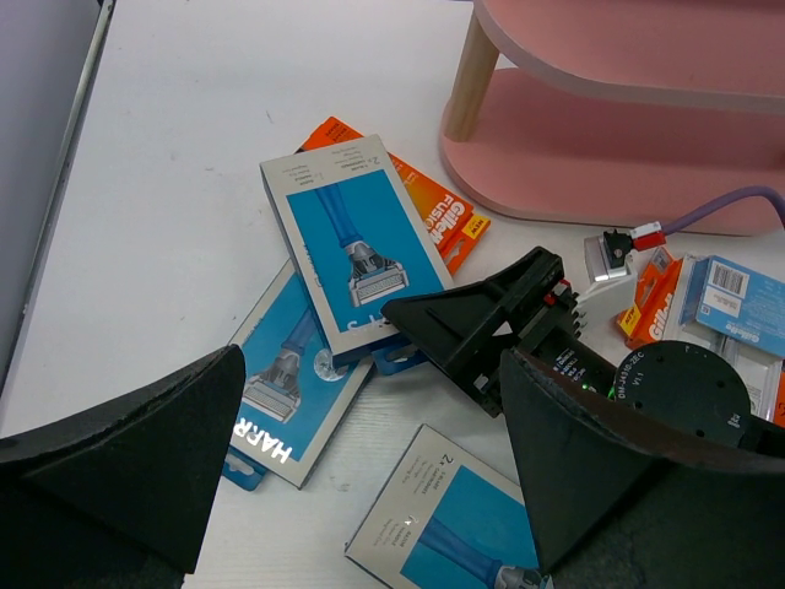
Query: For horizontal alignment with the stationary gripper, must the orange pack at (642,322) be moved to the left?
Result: Yes
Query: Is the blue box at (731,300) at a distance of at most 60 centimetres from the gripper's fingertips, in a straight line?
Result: Yes
